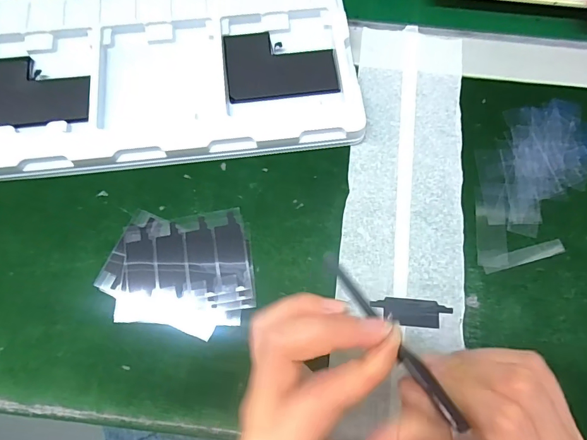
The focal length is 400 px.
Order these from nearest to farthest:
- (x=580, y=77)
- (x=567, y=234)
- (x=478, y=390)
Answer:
(x=478, y=390) < (x=567, y=234) < (x=580, y=77)

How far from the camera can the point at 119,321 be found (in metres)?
0.28

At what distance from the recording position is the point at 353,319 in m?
0.16

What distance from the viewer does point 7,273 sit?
290mm

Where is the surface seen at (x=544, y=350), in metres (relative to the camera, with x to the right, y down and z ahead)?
(0.174, 0.090, 0.271)

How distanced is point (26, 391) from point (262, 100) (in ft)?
0.87

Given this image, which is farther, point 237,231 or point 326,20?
point 326,20

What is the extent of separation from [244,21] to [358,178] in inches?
6.63

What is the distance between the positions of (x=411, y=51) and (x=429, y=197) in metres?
0.14

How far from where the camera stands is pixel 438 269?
0.951 ft

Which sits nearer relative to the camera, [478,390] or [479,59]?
[478,390]

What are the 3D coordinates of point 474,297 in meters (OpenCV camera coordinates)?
(0.130, 0.056, 0.283)

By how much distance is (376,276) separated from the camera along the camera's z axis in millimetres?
288

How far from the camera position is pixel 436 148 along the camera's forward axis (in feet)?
1.05

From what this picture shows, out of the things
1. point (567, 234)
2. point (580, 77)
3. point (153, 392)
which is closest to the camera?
point (153, 392)

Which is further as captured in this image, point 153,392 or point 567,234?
point 567,234

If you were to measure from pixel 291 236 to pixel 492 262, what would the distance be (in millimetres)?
149

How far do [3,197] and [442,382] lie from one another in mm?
330

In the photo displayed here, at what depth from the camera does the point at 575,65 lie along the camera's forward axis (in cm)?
34.0

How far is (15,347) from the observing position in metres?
0.27

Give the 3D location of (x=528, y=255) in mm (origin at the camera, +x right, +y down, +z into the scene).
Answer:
(174, 27, 291)

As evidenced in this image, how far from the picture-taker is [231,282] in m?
0.29

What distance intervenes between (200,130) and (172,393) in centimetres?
19.1
